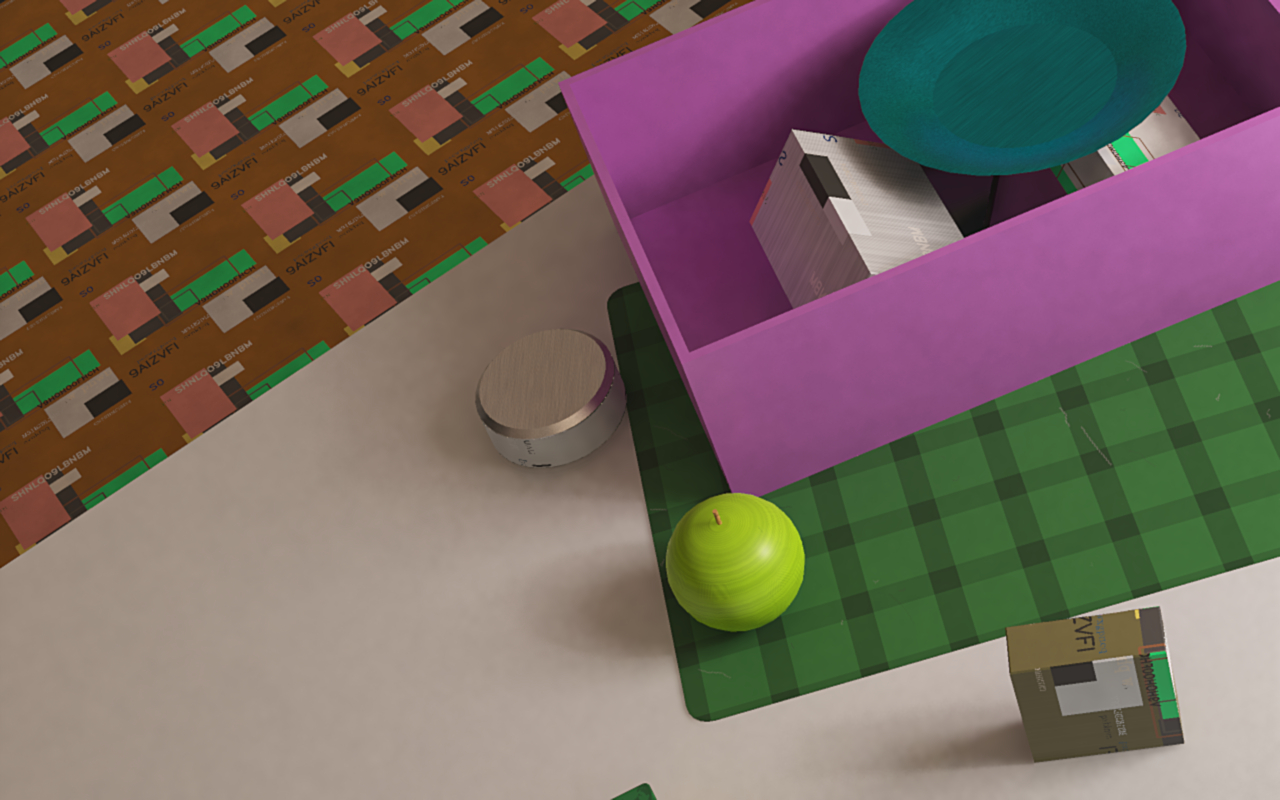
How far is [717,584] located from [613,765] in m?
0.110

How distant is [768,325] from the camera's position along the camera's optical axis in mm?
1245

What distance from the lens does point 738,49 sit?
1439 millimetres

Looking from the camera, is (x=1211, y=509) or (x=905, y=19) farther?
(x=905, y=19)

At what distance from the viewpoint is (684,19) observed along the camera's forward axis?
2.719 meters

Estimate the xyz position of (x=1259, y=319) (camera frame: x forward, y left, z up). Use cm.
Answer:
(131.4, -34.2, 4.4)

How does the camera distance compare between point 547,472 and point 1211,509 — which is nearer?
point 1211,509

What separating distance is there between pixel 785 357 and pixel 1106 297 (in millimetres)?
184

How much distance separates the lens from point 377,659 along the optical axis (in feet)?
4.361

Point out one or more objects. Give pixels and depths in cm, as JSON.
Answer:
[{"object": "plate", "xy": [1017, 79], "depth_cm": 137.0}, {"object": "can", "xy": [551, 398], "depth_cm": 137.4}]

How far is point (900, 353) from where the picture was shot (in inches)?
50.54

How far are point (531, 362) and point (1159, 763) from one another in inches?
17.58

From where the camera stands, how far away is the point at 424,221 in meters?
2.612

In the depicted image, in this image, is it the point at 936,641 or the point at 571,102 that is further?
the point at 571,102

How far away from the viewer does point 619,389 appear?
4.551 feet

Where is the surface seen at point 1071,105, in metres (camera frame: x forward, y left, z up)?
(1.343, -0.243, 0.166)

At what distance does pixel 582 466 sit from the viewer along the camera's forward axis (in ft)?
4.536
